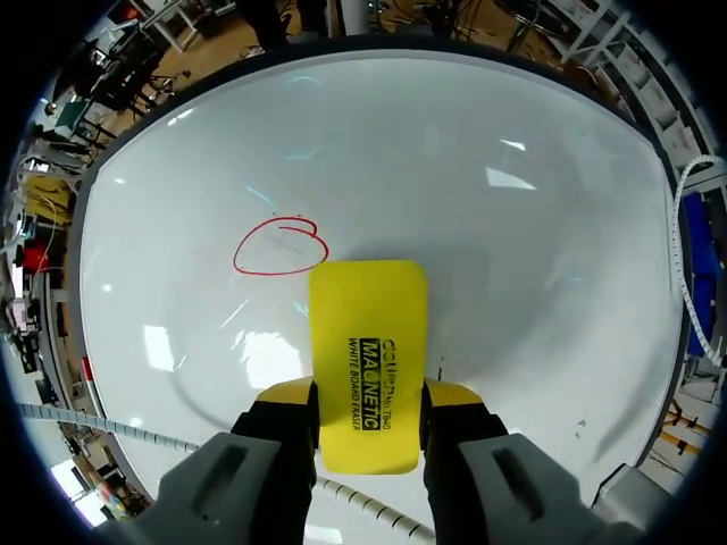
the eraser camera range: 8.9 cm
the spot at (498,351) depth from viewpoint: 11.9 cm
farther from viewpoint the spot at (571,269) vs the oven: can't see any oven
